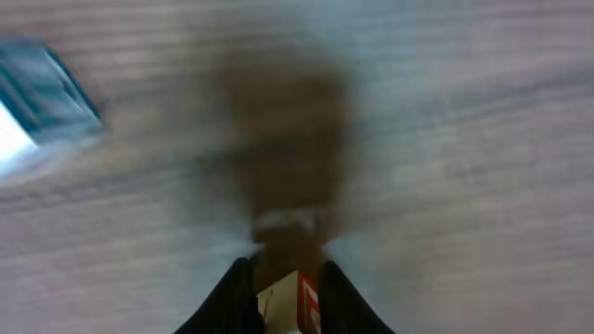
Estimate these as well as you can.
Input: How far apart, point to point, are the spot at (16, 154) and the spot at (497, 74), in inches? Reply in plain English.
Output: The distance separating the spot at (16, 154) and the spot at (497, 74) is roughly 6.1 in.
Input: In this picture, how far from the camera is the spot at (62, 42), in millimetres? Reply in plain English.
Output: From the lens, the spot at (62, 42) is about 89 mm away.
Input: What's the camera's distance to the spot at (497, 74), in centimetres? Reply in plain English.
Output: The estimated depth of the spot at (497, 74) from the camera is 9.0 cm.
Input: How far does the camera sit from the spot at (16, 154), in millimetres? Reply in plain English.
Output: The spot at (16, 154) sits 98 mm from the camera.
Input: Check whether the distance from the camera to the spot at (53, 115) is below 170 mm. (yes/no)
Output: Yes
